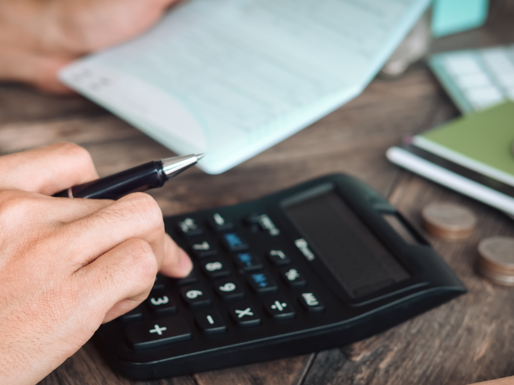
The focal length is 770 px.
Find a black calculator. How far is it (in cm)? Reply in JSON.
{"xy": [281, 282], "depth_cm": 29.1}
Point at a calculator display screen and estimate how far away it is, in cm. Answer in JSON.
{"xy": [345, 244], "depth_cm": 30.8}
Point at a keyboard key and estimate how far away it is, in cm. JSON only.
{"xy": [158, 333], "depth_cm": 26.6}
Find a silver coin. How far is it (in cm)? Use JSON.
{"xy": [449, 220], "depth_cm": 33.5}
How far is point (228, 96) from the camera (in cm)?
38.8
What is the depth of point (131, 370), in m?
0.262
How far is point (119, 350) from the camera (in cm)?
26.4
